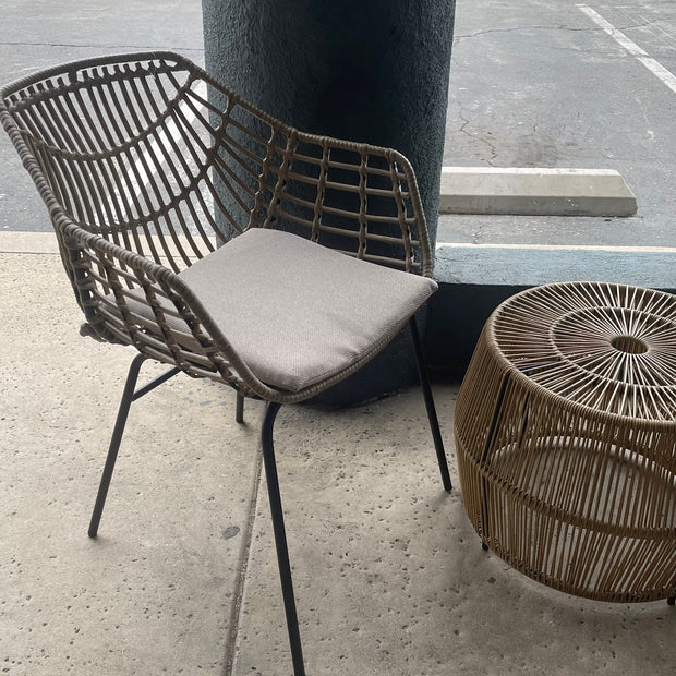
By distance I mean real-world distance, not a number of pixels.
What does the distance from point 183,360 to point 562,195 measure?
2607mm

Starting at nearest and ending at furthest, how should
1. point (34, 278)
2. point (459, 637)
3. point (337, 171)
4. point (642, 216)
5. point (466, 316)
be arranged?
point (459, 637) → point (337, 171) → point (466, 316) → point (34, 278) → point (642, 216)

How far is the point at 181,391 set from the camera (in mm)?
2405

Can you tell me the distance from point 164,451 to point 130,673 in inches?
26.2

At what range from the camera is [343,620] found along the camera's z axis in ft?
5.63

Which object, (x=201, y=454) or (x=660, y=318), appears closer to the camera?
(x=660, y=318)

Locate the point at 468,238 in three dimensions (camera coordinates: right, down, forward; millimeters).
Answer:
(536, -410, 3465)

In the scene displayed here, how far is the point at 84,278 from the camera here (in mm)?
1530

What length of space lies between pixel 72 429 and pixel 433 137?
1202 millimetres

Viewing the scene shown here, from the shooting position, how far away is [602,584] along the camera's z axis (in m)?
1.66

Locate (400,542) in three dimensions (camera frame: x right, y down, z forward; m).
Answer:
(0.14, 0.46, 1.91)

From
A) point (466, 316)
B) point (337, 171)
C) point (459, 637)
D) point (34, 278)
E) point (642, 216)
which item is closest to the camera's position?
point (459, 637)

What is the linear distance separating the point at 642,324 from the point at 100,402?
56.5 inches

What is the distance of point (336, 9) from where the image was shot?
1866mm

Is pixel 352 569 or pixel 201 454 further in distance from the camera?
pixel 201 454

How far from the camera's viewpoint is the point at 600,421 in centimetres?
149

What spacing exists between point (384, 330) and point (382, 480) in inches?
24.2

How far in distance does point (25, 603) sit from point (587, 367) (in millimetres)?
1221

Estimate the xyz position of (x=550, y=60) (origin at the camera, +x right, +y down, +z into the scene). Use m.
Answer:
(1.49, -1.94, 5.88)

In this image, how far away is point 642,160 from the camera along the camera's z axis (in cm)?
421

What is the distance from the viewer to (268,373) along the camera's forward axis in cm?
145

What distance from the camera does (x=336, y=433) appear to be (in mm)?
2254
